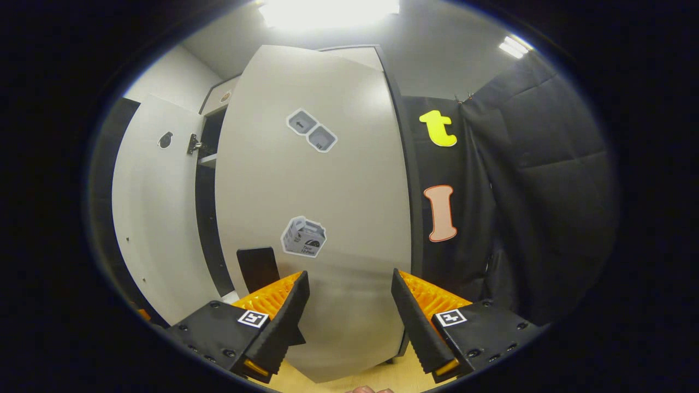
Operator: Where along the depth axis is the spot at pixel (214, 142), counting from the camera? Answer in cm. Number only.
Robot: 37
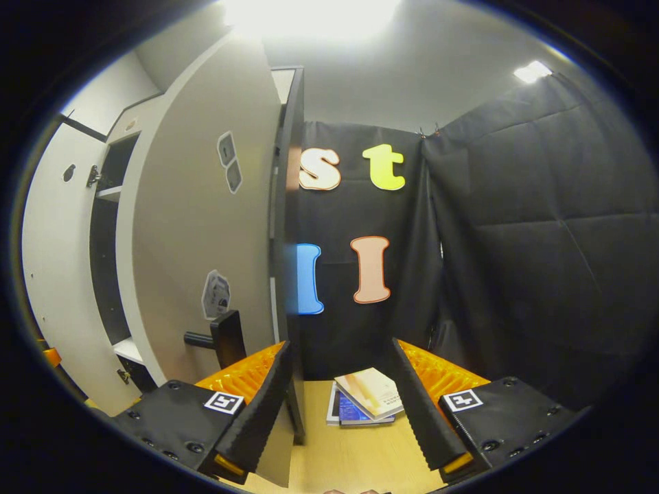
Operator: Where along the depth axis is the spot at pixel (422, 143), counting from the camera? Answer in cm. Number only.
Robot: 100
